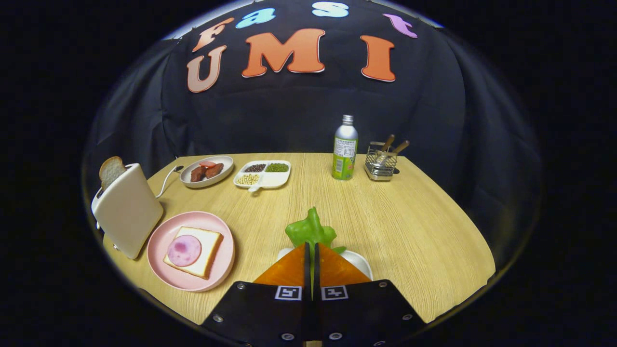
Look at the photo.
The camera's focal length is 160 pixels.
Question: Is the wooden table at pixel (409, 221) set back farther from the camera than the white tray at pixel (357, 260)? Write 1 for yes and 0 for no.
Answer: 1

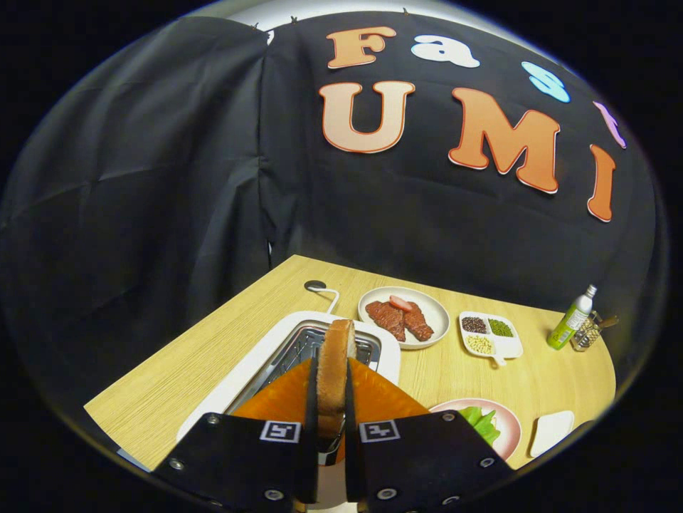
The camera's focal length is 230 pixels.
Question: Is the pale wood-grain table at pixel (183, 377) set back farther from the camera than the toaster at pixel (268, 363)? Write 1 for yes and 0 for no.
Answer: 1

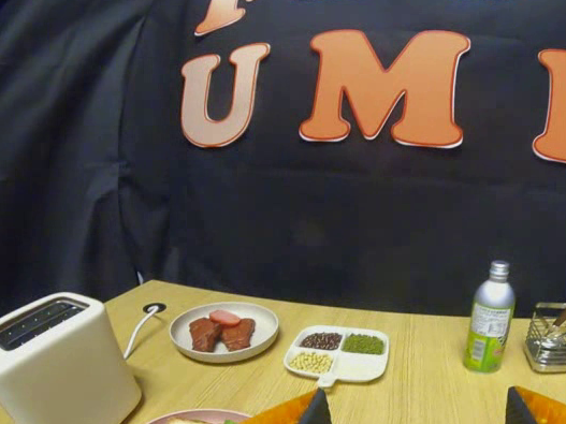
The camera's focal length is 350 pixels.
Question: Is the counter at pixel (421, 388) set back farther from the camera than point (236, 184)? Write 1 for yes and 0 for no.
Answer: 0

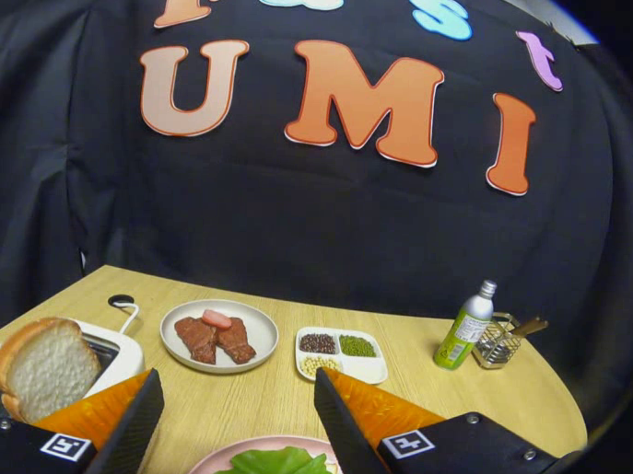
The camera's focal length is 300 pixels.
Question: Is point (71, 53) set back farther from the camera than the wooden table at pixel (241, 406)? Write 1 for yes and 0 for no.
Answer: 1

